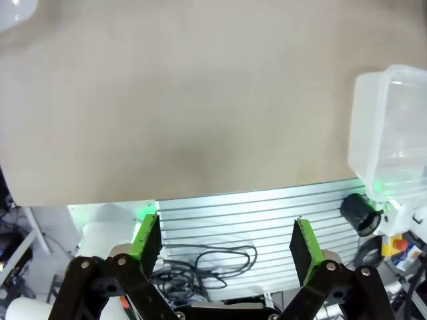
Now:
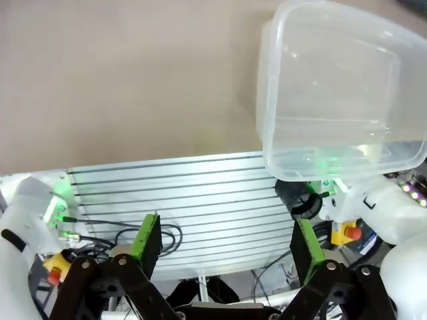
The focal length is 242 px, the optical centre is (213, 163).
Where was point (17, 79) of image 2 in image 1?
[130, 110]
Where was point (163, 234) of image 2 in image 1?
[238, 255]
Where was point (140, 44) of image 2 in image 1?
[261, 90]
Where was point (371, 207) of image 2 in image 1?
[419, 222]
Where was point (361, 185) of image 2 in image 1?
[411, 202]
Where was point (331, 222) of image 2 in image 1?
[381, 236]
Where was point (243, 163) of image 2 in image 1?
[315, 188]
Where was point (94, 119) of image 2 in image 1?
[214, 154]
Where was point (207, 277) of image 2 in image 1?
[271, 294]
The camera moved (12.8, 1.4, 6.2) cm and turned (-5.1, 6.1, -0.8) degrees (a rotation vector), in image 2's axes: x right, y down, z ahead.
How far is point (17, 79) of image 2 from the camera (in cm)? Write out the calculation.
In image 1: (130, 110)
Lens distortion: too large to triangulate
Estimated depth ≈ 25.3 cm
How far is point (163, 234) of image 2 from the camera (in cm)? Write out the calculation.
In image 1: (238, 255)
Lens distortion: too large to triangulate
Estimated depth ≈ 60.8 cm
